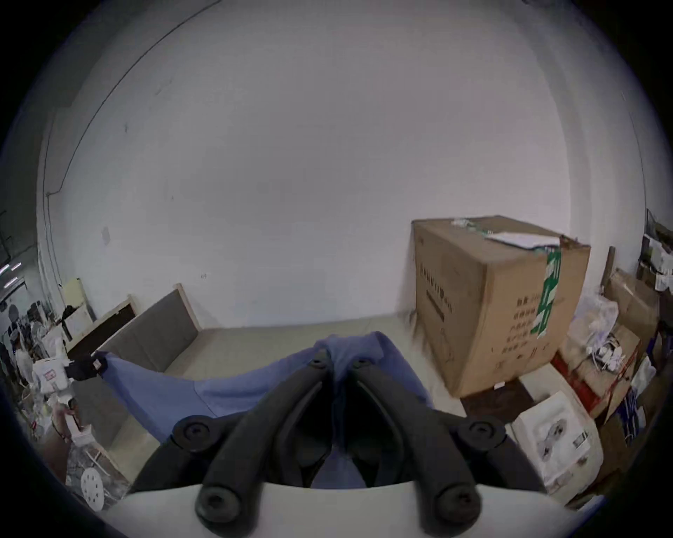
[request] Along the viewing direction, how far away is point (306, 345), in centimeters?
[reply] 96.1 cm
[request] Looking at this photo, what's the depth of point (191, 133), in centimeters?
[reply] 78.5 cm
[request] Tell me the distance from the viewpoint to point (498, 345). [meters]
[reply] 0.422 m
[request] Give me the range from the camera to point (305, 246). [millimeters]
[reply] 999 mm
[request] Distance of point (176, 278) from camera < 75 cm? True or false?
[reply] False
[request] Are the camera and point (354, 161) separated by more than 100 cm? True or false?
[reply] False
